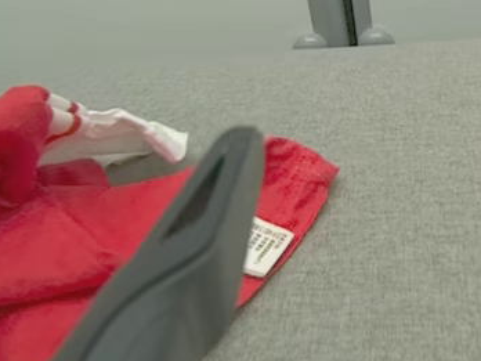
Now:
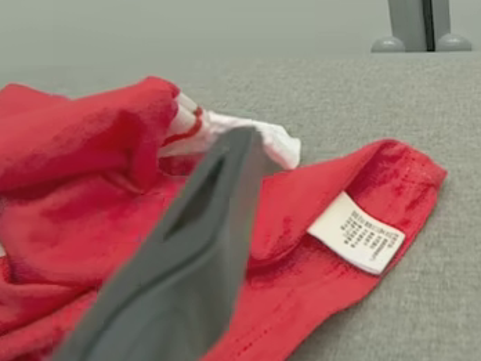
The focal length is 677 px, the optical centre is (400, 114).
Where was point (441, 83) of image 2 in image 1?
[345, 79]
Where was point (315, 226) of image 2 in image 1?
hidden
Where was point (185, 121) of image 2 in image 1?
[62, 124]
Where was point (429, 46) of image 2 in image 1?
[351, 41]
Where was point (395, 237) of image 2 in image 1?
[284, 237]
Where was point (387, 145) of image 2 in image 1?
[276, 144]
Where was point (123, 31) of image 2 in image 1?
[33, 36]
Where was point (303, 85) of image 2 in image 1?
[203, 85]
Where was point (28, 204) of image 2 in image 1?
out of view
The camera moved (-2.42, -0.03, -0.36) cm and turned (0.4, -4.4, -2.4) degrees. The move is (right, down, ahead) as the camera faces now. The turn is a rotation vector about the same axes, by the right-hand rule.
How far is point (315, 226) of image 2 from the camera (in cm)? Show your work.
Match in image 1: hidden, so can't triangulate
Estimated depth ~ 23.9 cm
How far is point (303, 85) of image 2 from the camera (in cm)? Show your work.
Match in image 1: (203, 85)
Lens distortion: small
Corrected for the turn = (203, 85) rotated by (-0.4, 4.4, 2.4) degrees = (260, 83)
Parallax in x = 260 - 303 = -43 px
Pixels from centre = 260 - 400 = -140 px
Depth = (focal length * move right - pixels from centre * move ahead) / parallax = (677 * (-2.42) - (-140) * (-0.36)) / (-43) = (-1638.34 - 50.4) / (-43) = -1688.74 / (-43) = 39.3 cm
